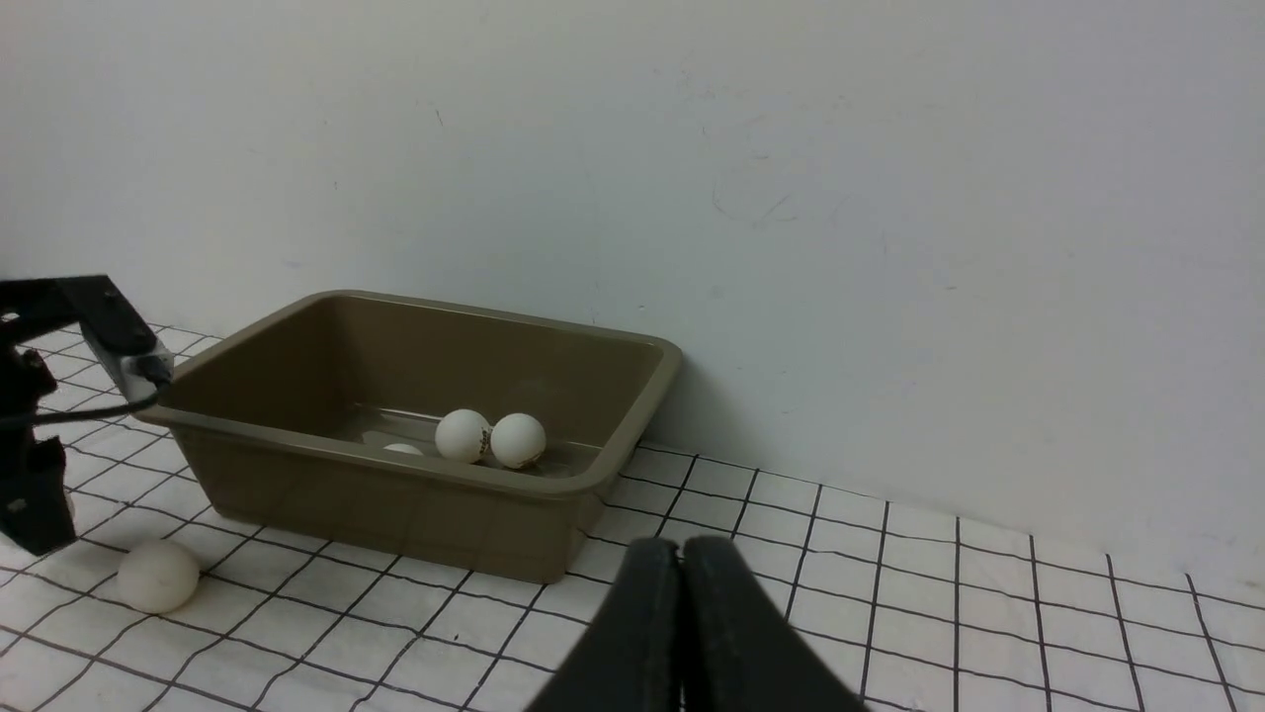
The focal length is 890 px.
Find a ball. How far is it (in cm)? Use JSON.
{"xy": [520, 431], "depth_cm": 64.1}
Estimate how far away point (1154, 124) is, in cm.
49.8
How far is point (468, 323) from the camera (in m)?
0.690
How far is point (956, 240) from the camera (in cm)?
56.4
